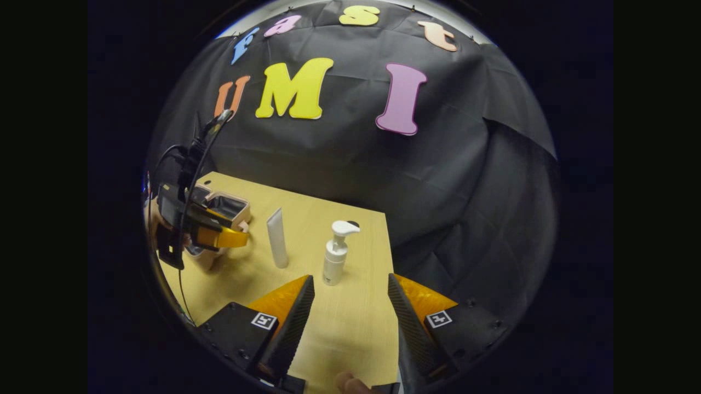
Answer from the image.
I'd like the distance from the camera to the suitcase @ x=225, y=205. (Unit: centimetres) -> About 54.0 cm from the camera.
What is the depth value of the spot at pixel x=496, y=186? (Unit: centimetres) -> The depth is 53.6 cm.
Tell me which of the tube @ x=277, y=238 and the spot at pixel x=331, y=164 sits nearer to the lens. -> It's the tube @ x=277, y=238.
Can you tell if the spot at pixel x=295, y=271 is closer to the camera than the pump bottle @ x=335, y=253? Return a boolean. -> False
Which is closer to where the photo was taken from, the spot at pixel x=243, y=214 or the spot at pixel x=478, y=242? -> Looks like the spot at pixel x=243, y=214.
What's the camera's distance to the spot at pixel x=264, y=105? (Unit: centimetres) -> It's 59.7 cm away.
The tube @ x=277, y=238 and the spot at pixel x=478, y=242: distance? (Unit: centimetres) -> Around 75.0 cm.
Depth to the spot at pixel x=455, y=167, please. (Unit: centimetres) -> Roughly 62.3 cm from the viewpoint.
